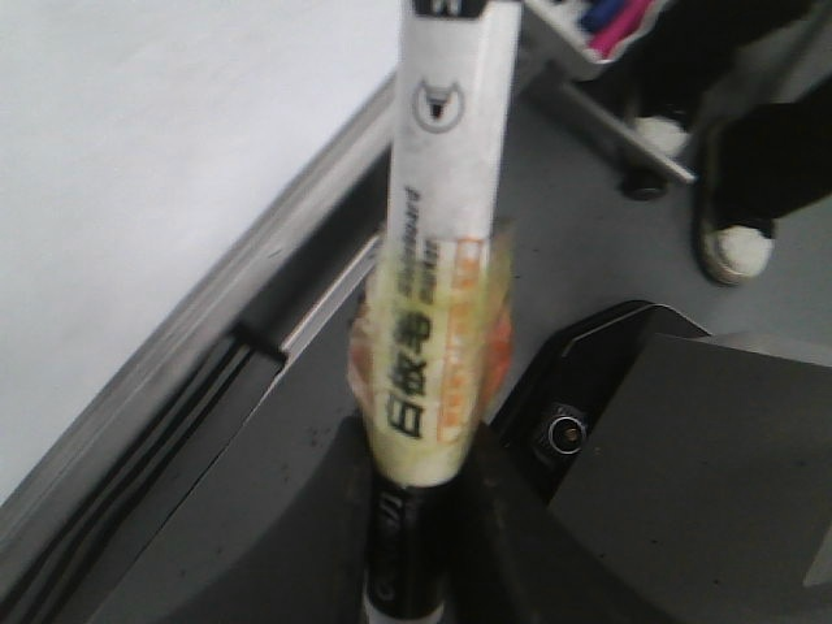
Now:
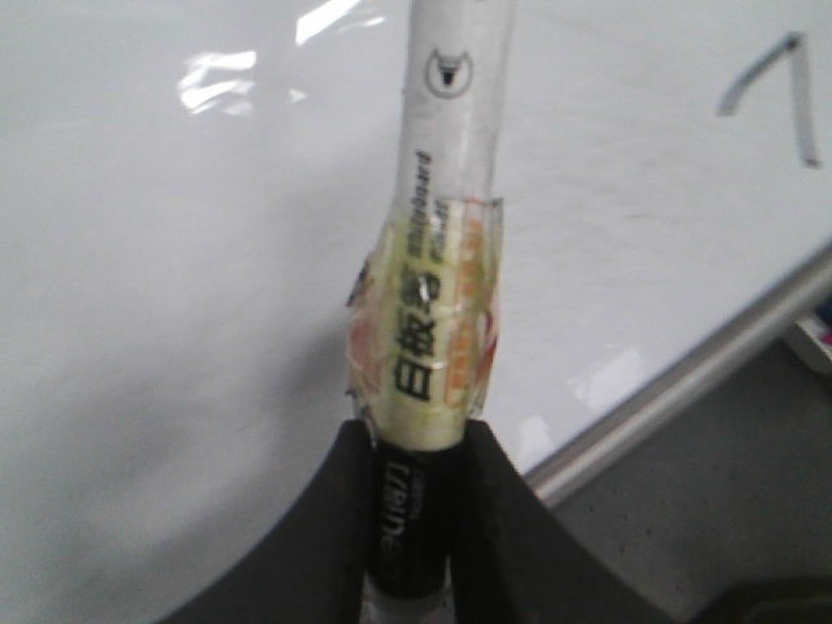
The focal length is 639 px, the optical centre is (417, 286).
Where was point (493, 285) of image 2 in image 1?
moved
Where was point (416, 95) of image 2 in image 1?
moved
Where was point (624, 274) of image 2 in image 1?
out of view
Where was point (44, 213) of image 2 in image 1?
out of view
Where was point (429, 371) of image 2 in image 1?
moved
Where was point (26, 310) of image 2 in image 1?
out of view
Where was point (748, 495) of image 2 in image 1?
[552, 266]
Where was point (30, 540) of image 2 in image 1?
out of view
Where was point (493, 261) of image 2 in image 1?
moved
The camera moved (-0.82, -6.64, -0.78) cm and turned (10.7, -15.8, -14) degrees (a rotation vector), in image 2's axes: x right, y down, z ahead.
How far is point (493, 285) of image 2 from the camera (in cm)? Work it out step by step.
In image 1: it moved, so can't triangulate
Depth: about 9.9 cm
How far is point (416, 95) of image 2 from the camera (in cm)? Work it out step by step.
In image 1: it moved, so can't triangulate
Depth: about 8.7 cm
